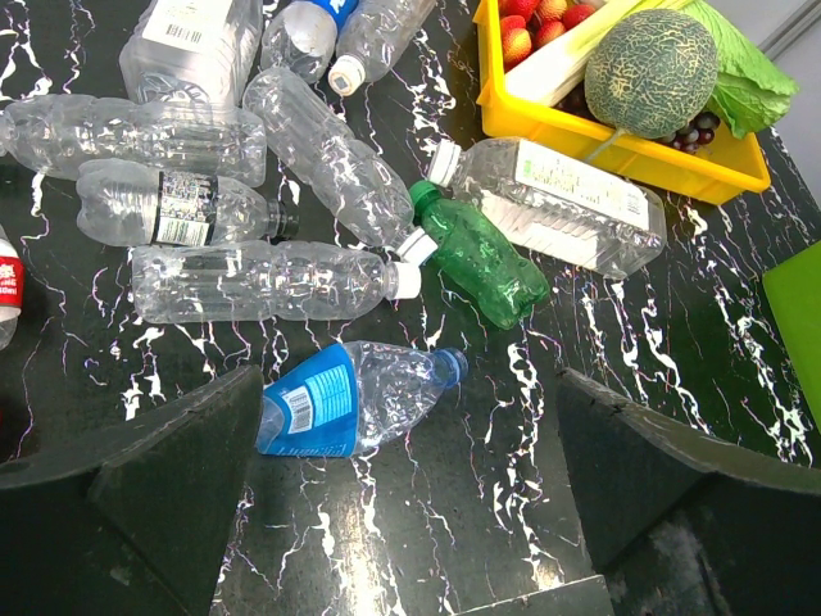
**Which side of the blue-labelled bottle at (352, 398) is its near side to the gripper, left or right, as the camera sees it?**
right

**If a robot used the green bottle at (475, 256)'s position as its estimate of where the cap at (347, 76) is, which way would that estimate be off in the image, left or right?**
right

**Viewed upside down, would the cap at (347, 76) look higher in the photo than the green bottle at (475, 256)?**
no

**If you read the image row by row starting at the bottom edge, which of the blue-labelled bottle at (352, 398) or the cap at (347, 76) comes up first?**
the blue-labelled bottle

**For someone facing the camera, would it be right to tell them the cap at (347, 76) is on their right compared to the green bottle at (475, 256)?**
yes

